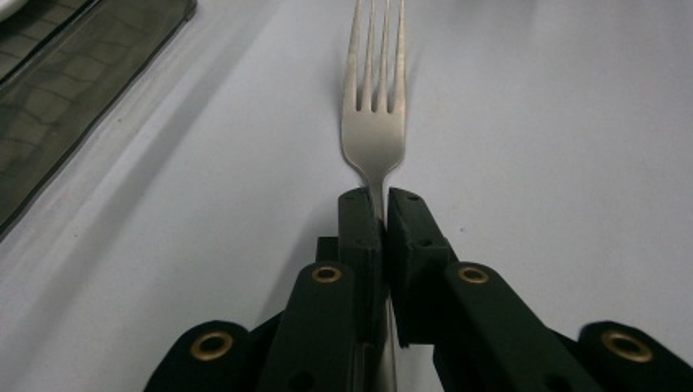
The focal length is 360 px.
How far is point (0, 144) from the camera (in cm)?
9.4
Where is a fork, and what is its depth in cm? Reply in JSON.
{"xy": [371, 116], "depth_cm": 13.6}
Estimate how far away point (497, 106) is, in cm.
14.6
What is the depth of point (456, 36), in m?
0.16
